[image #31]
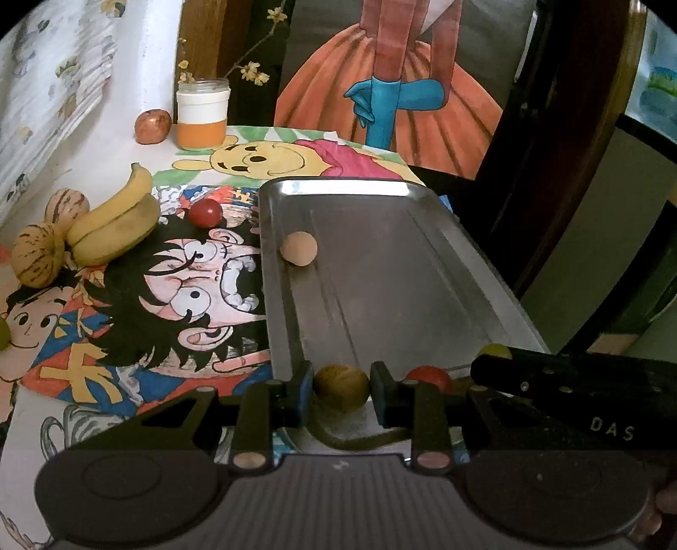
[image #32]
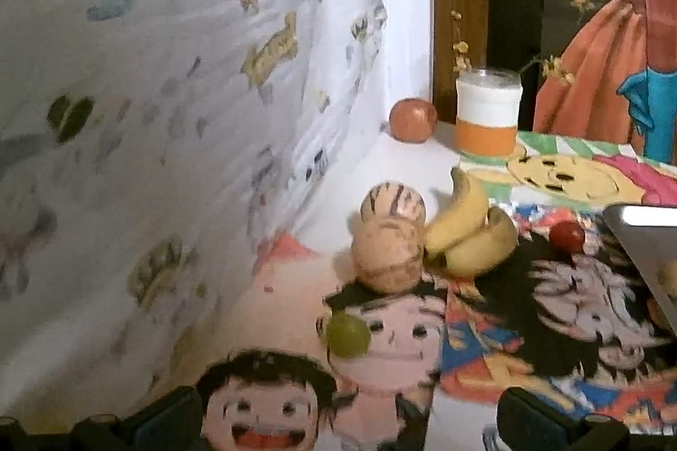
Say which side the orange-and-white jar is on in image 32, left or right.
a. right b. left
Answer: a
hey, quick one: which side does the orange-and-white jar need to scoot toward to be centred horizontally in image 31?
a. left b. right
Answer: b
